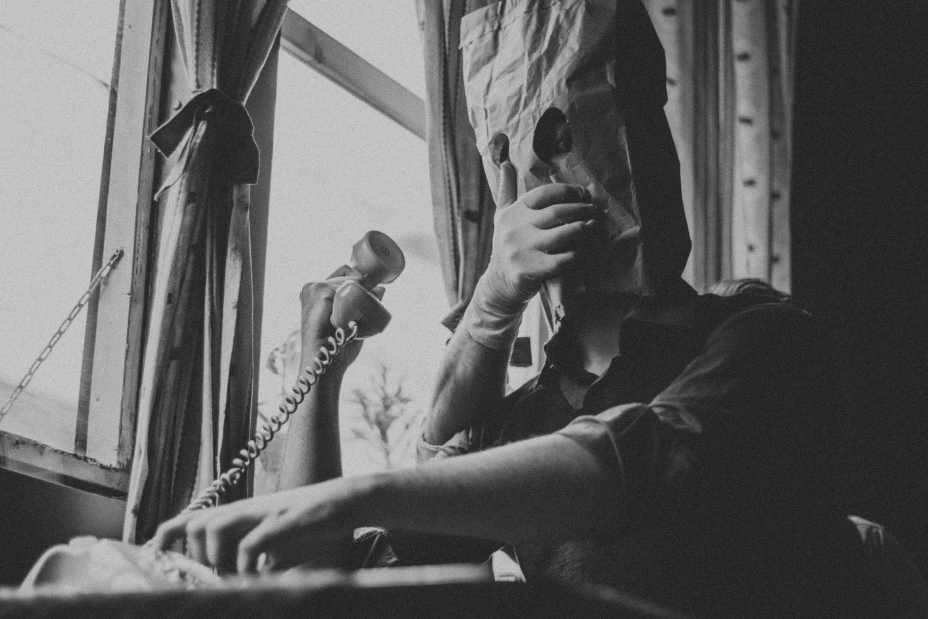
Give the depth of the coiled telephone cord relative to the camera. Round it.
Roughly 2.0 metres from the viewpoint.
